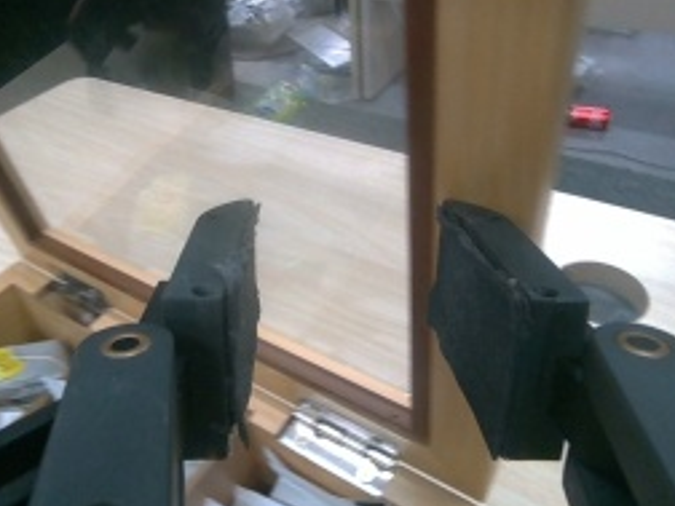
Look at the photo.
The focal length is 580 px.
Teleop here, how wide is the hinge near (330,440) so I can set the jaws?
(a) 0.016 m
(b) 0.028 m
(a)

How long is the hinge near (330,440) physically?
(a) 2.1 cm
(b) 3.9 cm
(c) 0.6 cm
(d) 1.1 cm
(b)

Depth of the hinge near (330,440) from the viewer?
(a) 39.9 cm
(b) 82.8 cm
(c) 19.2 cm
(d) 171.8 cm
(c)

